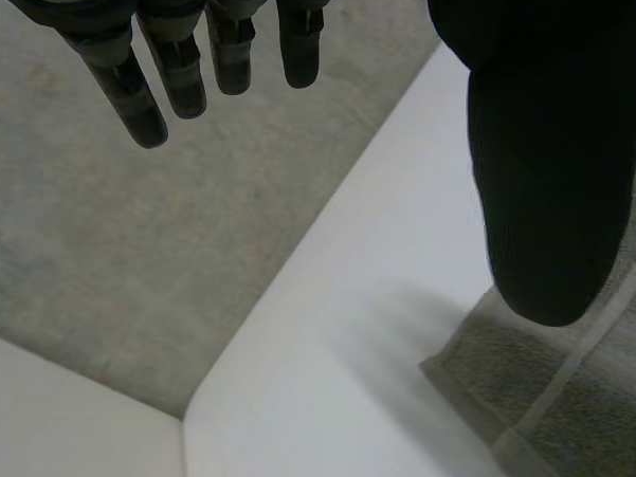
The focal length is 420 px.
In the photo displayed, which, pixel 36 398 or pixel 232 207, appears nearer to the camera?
pixel 36 398

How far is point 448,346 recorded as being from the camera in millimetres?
295

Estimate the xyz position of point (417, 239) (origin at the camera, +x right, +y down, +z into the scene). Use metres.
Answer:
(0.098, 0.001, 0.412)

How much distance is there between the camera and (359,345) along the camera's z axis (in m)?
0.382

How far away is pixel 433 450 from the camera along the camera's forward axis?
0.254 m

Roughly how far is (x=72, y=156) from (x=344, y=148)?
390 mm

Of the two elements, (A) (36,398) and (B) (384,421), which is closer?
(B) (384,421)

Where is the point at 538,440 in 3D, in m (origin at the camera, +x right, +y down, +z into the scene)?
(0.111, 0.102, 0.207)

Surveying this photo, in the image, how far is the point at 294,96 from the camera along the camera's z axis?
0.632m

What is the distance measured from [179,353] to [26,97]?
0.404 m

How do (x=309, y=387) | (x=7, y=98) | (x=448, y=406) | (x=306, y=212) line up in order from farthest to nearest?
(x=306, y=212) > (x=7, y=98) > (x=309, y=387) > (x=448, y=406)

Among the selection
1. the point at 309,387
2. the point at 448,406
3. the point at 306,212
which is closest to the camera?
the point at 448,406

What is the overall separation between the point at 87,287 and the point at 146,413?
0.203 meters

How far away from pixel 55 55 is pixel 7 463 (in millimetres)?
465

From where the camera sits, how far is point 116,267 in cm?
58.6

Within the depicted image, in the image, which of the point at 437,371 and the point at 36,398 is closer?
the point at 437,371

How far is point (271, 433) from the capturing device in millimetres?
410

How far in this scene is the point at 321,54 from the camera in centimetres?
63.6

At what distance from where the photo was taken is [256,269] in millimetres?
655

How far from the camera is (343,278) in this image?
1.589 feet

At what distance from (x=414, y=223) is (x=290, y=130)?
0.290m

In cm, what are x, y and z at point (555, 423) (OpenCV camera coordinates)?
(11.9, 9.3, 20.6)

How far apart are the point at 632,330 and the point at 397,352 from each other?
166 millimetres
